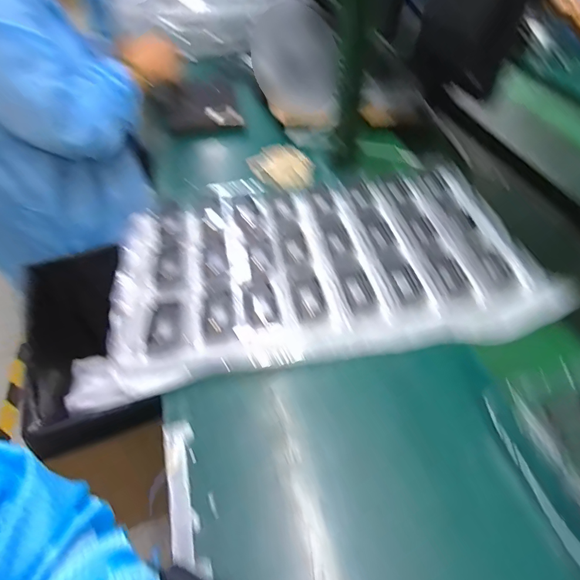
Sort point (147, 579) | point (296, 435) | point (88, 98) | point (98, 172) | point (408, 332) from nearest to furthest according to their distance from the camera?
point (147, 579) → point (296, 435) → point (408, 332) → point (88, 98) → point (98, 172)

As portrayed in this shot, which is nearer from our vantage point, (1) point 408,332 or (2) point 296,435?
(2) point 296,435

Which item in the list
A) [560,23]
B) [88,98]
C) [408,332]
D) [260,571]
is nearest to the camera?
[260,571]

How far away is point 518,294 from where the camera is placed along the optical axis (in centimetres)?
49.9

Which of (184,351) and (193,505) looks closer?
(193,505)

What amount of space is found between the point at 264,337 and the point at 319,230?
0.633ft

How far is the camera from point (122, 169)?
81.8 cm

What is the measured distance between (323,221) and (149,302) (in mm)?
265

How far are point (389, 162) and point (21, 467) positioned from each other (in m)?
0.68

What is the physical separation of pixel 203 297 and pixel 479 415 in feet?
1.08

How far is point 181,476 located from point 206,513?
41mm

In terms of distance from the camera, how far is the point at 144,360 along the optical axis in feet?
1.47

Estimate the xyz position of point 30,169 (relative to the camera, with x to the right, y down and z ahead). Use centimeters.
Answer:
(-48.5, -22.6, 80.0)

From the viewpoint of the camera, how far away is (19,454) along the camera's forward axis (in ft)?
1.02

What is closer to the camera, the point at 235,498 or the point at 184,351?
the point at 235,498

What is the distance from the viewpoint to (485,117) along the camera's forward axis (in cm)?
89.0

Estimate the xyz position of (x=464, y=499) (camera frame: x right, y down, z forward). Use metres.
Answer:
(0.157, 0.189, 0.370)

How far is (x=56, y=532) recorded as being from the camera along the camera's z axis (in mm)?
289

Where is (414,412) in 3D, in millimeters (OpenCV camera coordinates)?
(125, 123, 414)

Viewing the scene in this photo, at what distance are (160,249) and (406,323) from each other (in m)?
0.33

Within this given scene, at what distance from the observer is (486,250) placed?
1.812ft

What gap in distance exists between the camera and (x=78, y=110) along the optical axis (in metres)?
0.69

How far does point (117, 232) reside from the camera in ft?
3.05
